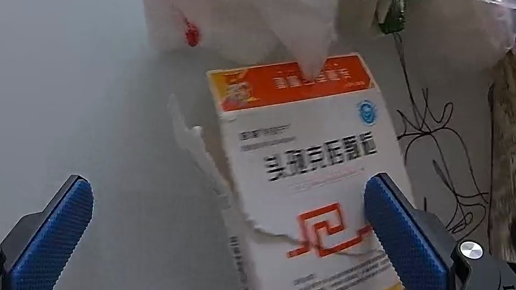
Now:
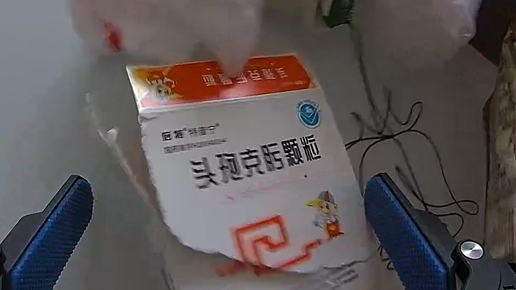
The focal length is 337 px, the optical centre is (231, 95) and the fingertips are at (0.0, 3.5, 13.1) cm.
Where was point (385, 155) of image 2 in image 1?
[424, 150]
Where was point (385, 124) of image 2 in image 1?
[424, 121]
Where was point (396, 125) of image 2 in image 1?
[433, 123]
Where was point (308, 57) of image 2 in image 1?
[365, 58]
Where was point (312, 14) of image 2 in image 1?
[369, 21]
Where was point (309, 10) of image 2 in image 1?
[367, 17]
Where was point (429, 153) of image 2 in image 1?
[459, 149]
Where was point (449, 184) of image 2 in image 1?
[475, 178]
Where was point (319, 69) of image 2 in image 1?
[370, 70]
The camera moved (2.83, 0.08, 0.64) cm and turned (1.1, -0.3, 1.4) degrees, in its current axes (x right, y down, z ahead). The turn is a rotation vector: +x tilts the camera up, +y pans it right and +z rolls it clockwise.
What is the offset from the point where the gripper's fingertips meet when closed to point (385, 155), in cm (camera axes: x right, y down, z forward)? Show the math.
In image 1: (424, 150)
Lens distortion: too large to triangulate
Depth ≈ 13.7 cm
Right of the camera ≈ 6.9 cm
Down from the camera ≈ 2.7 cm
From the fingertips = (right, down, depth) - fingertips = (6.9, 2.7, 13.7) - (0.0, 3.5, 13.1) = (6.9, -0.8, 0.6) cm
If I closed now, would that point be between the fingertips? no
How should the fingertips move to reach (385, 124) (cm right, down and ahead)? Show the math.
In image 1: (424, 121)
Lens distortion: too large to triangulate
Depth ≈ 14.4 cm
Right of the camera ≈ 7.2 cm
Down from the camera ≈ 1.3 cm
From the fingertips = (right, down, depth) - fingertips = (7.2, 1.3, 14.4) - (0.0, 3.5, 13.1) = (7.2, -2.2, 1.3) cm
If I closed now, would that point be between the fingertips? no
